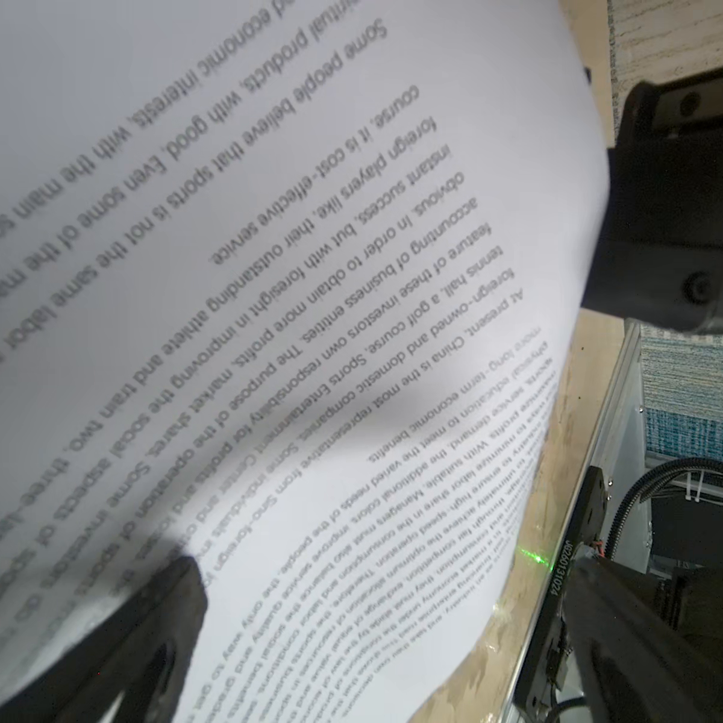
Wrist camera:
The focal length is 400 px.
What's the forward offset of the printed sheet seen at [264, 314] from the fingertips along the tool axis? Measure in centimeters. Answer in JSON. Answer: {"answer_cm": 2.3}
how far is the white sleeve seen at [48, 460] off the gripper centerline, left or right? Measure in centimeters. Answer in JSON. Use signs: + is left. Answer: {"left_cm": null}
